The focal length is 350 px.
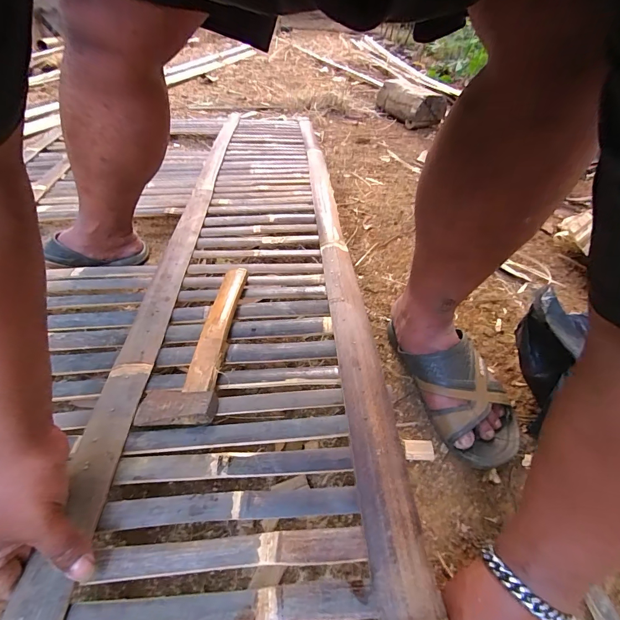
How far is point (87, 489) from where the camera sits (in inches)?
12.88

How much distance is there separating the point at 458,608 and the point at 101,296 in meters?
0.581

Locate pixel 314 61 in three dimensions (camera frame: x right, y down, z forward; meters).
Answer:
(0.027, -1.640, 2.292)

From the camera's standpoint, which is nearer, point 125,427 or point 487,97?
point 487,97

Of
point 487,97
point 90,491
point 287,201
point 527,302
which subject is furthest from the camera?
point 287,201

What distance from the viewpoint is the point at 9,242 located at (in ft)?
0.850

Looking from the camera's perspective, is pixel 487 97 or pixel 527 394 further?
pixel 527 394

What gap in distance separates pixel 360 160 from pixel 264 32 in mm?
664

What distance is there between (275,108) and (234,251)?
3.883 feet

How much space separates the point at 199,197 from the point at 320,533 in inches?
28.42

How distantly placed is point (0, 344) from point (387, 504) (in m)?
0.340

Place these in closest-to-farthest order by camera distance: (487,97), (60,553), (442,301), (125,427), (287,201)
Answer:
(60,553), (487,97), (125,427), (442,301), (287,201)

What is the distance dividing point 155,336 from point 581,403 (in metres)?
0.465

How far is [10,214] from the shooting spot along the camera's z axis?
0.261m

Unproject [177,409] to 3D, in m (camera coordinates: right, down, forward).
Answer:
(-0.144, 0.109, 0.379)

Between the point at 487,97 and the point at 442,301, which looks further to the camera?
the point at 442,301

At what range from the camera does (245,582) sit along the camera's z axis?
0.356 m

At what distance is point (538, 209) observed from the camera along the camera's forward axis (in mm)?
327

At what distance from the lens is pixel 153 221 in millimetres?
831

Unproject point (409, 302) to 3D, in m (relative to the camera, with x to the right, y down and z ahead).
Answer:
(0.140, -0.011, 0.490)

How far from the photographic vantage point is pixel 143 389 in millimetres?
416

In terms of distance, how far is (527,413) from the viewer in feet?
1.582

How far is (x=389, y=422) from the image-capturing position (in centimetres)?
37.2
